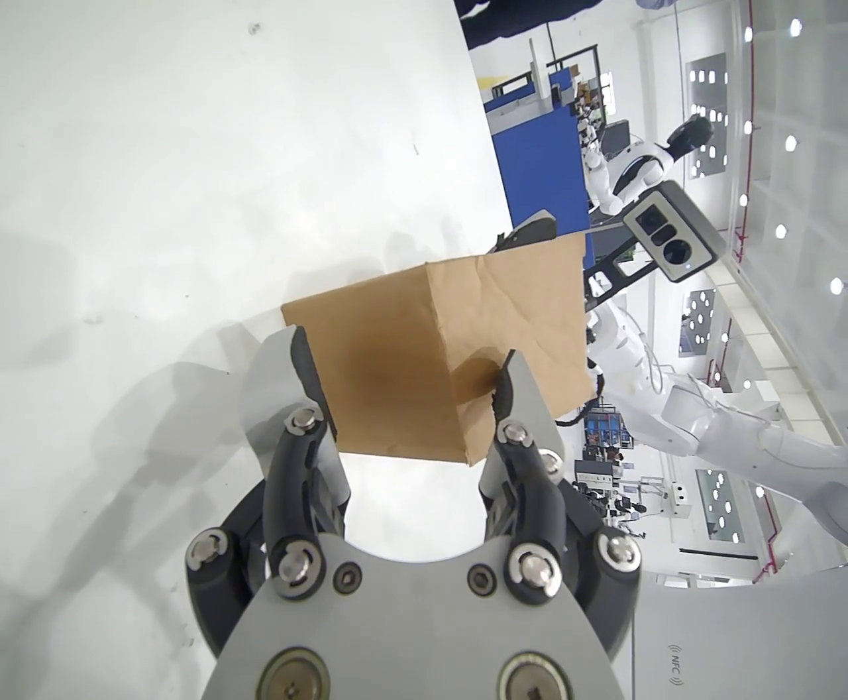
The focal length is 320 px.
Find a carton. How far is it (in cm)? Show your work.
Location: (424, 358)
Endpoints: (430, 262), (470, 465)
Apparent size = √((470 − 430)² + (465 − 262)²) = 207 px
Real size ≈ 7.4 cm
Depth = focal length × real size / apparent size = 320 × 7.4 / 207 = 11.4 cm
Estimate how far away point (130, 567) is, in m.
0.094
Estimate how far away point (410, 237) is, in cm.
26.1
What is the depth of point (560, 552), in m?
0.062
